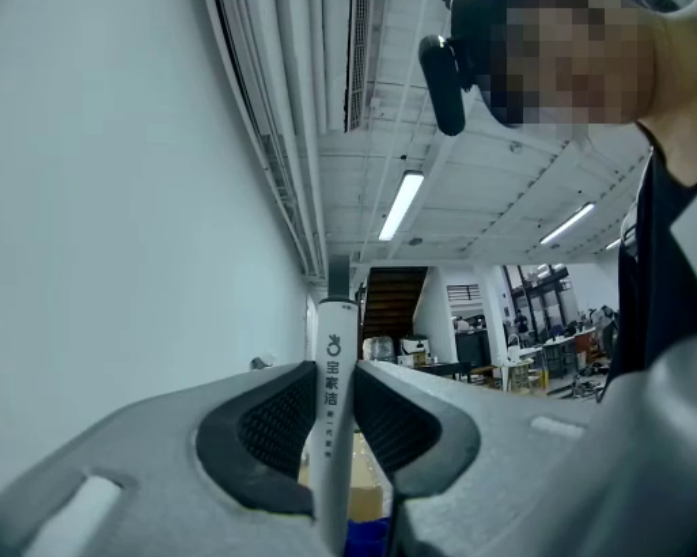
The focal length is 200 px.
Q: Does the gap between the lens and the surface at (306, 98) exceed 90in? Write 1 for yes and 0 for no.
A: 0
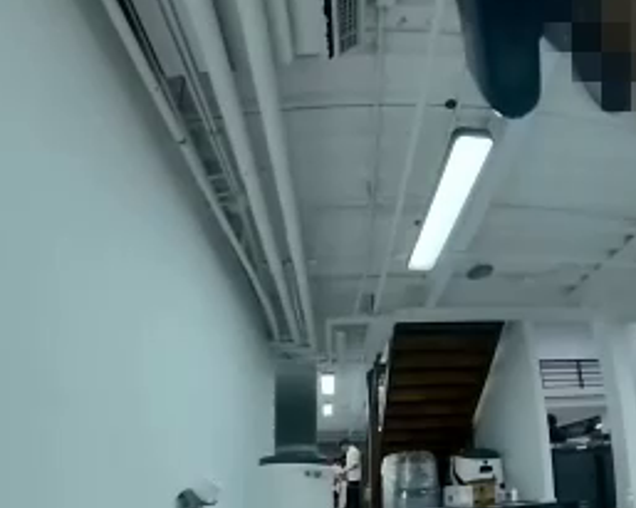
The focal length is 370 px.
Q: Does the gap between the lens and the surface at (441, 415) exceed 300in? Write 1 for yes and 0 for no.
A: 0
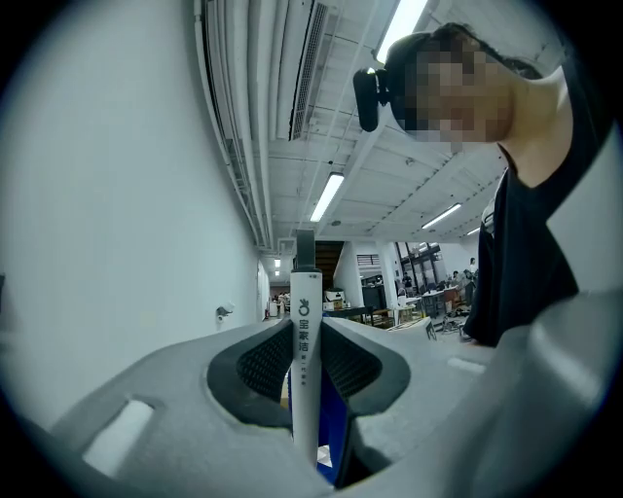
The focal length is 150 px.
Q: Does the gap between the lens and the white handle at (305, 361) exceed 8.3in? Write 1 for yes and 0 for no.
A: 0
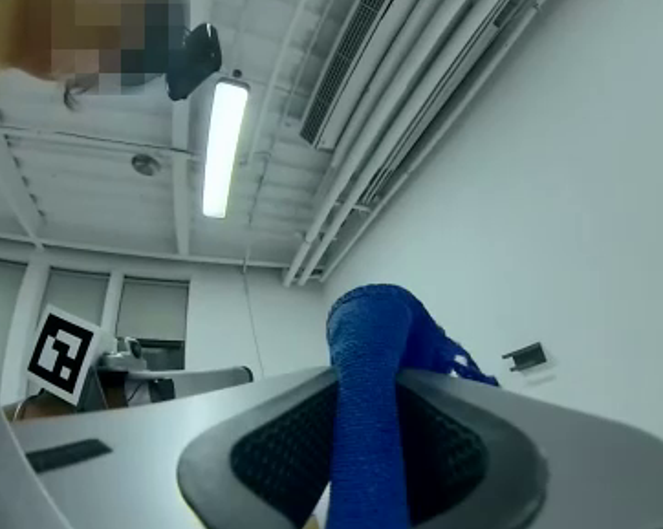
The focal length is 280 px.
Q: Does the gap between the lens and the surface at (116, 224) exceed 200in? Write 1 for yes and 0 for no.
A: 0
